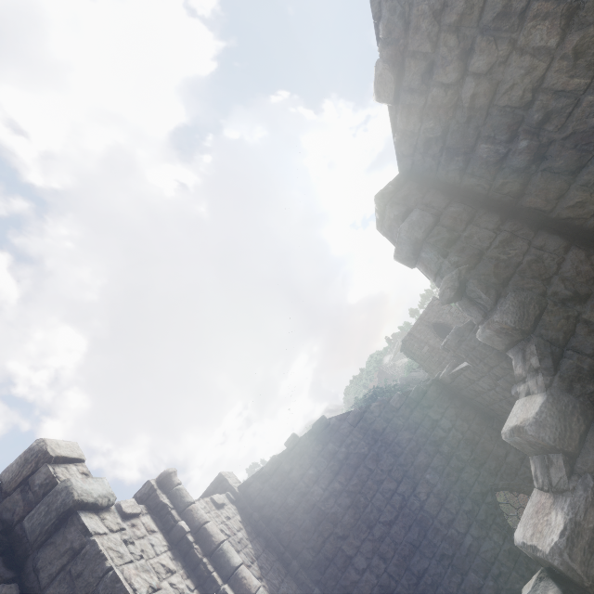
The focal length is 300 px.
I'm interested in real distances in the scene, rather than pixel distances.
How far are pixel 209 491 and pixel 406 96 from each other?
1399 centimetres

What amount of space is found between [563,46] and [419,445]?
12.0 meters

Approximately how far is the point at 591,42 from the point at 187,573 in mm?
10807

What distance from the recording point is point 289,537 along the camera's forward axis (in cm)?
1076

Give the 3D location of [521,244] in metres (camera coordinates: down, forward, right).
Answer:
(-0.84, 4.79, 3.61)

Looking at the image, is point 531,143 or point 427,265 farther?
point 427,265

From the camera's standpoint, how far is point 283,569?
9859 mm

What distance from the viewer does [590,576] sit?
2.77 m

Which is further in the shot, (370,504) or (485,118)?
(370,504)

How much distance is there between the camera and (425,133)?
201 inches

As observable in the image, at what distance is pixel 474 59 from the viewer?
3.96m

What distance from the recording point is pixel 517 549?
377 inches

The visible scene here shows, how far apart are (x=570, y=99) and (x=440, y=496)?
11912 mm

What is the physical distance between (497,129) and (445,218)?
1.45 metres

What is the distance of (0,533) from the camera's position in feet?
12.8

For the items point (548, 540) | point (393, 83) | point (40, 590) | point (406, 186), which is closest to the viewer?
point (548, 540)

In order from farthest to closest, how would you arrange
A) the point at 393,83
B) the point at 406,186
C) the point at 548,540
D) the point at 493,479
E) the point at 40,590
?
the point at 493,479
the point at 406,186
the point at 393,83
the point at 40,590
the point at 548,540

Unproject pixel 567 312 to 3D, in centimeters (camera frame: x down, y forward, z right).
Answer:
(21, 411, 375)

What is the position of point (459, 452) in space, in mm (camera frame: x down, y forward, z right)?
(5848, 11172, 6127)

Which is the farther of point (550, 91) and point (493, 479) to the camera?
point (493, 479)

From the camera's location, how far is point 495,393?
9.99 m

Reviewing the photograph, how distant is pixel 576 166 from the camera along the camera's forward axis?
160 inches

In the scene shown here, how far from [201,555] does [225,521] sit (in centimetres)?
317
